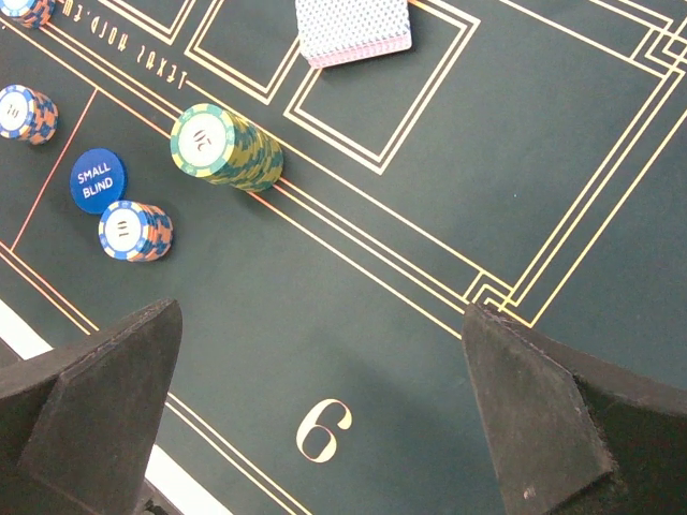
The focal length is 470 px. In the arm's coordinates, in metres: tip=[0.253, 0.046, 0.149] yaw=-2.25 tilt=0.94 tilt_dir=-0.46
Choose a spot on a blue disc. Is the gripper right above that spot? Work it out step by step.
Blue disc: at (97, 172)
Spot straight below the gripper: (389, 295)
Error right in the image ≈ -0.217 m
Error up in the image ≈ 0.088 m
Image right, in the arm's axes = (cos(yaw), sin(yaw)) = (cos(-2.25), sin(-2.25)) = (-0.628, -0.778)
Image up, in the arm's axes = (-sin(yaw), cos(yaw)) = (0.778, -0.628)
Move = error right · image right + error up · image up = -0.217 · (-0.628, -0.778) + 0.088 · (0.778, -0.628) = (0.205, 0.114) m
New position = tip + move = (0.253, 0.046) + (0.205, 0.114) = (0.458, 0.160) m
Length of the move = √(0.205² + 0.114²) = 0.235 m
Lined up (within 0.02 m)? 0.235 ≥ 0.02, so no
